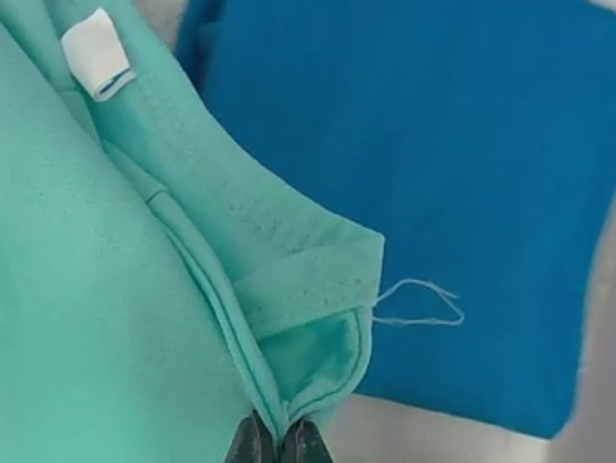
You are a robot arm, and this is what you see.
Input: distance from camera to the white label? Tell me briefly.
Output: I'd say 21 centimetres.
